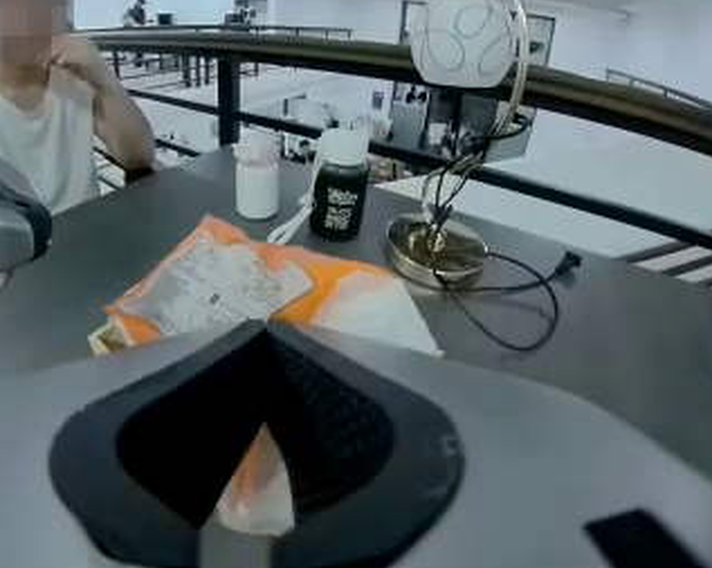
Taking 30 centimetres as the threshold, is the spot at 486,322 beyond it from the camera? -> yes
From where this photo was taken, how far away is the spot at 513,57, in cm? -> 33.9
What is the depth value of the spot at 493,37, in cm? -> 30.7
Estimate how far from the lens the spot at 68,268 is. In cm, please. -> 35.7
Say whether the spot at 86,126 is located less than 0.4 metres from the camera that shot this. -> no
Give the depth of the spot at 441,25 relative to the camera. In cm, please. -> 31.0
